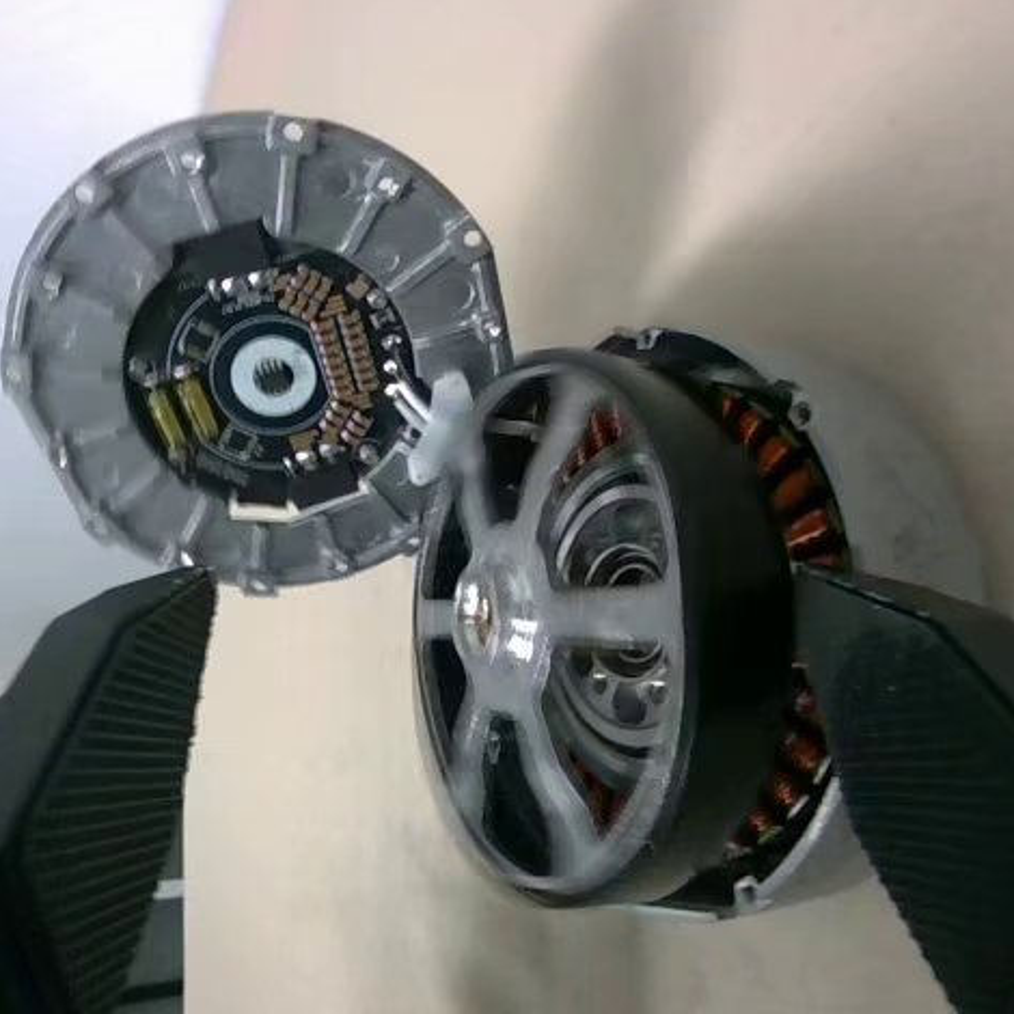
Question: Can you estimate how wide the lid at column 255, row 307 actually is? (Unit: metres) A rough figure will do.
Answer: Approx. 0.08 meters.

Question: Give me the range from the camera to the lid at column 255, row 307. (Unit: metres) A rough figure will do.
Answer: Approx. 0.16 meters.

